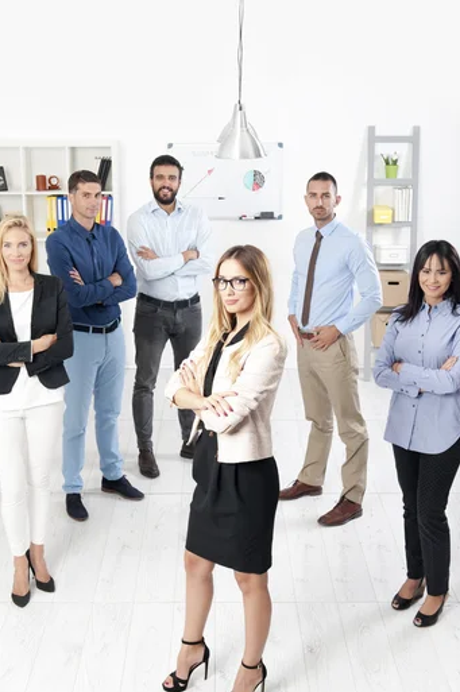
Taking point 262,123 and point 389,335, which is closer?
point 389,335

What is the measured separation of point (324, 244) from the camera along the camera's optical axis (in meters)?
4.45

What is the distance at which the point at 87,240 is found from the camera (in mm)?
4497

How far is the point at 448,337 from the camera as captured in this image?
344 centimetres

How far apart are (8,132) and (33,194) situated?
1.69 ft

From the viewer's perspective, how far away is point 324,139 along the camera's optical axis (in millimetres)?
7238

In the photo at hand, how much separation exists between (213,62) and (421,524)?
186 inches

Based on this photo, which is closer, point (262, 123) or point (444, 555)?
point (444, 555)

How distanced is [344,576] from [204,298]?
3.83 metres

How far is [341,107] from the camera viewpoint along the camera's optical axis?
7.17 m

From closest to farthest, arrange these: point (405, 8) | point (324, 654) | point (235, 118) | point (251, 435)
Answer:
point (251, 435) < point (324, 654) < point (235, 118) < point (405, 8)

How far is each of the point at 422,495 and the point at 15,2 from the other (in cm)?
534

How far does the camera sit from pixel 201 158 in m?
7.25

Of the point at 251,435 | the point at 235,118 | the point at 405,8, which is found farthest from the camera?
the point at 405,8

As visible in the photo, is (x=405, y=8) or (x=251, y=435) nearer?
(x=251, y=435)

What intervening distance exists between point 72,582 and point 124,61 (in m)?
4.54

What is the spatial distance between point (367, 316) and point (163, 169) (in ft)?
4.83

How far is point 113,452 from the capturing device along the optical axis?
4807mm

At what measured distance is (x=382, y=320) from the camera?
7.26 metres

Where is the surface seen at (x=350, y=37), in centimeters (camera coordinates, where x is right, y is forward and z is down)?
(93, 707, -240)

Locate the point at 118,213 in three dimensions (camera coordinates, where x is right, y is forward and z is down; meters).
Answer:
(-0.90, 7.30, -1.07)

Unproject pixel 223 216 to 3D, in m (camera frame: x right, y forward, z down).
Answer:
(-0.06, 7.36, -1.05)

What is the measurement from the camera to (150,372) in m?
5.13
